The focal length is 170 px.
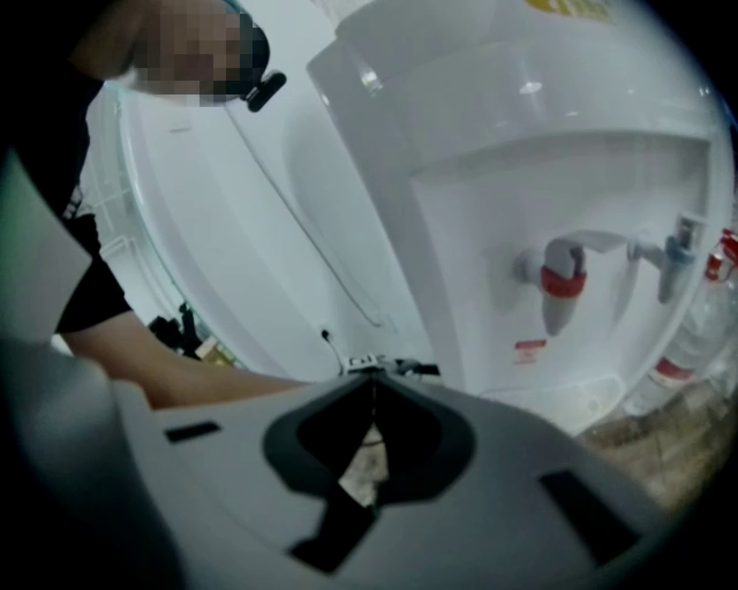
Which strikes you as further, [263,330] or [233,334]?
[263,330]

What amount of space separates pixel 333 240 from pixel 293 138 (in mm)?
273

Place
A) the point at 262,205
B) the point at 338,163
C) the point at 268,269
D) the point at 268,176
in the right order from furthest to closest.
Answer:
the point at 268,269 → the point at 262,205 → the point at 268,176 → the point at 338,163

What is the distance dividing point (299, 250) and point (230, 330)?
35.1 cm

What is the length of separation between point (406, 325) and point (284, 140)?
2.011 feet

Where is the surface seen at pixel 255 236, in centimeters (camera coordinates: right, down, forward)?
(-41.7, -19.0, 54.7)

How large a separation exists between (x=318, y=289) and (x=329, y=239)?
0.20 m

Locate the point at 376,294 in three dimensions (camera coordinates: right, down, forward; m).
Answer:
(0.016, 0.014, 0.503)

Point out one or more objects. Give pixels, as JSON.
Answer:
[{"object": "red tap", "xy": [557, 277]}, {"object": "dispenser", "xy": [555, 173]}]

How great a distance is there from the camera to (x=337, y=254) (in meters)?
0.47

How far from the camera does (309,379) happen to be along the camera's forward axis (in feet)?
2.24

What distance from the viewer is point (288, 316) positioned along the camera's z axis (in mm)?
662

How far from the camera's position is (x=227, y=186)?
0.45 metres

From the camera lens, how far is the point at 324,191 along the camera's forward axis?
373 mm

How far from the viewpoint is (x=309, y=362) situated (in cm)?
70.0

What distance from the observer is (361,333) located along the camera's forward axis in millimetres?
640

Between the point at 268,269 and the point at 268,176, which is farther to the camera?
the point at 268,269

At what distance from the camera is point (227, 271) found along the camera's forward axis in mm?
490
